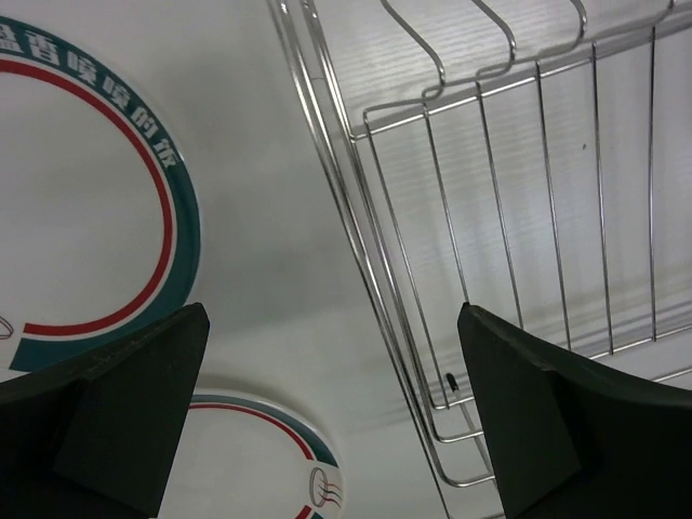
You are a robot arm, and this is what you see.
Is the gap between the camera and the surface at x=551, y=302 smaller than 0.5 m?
yes
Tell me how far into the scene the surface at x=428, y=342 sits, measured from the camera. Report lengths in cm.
approx. 30.0 cm
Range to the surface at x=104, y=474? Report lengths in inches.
approx. 3.4 in
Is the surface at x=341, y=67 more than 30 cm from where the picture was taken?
no
